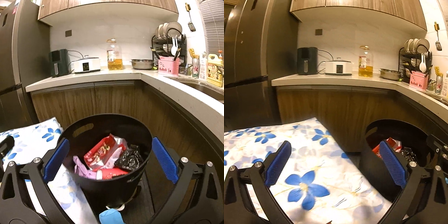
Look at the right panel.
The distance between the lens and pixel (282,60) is 0.834m.
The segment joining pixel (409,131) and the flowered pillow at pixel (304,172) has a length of 0.360m.
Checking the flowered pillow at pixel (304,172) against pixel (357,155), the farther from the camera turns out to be pixel (357,155).
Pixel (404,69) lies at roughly 1.058m from the camera.
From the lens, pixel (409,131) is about 0.313m away.
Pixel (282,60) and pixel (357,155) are 1.203m apart.
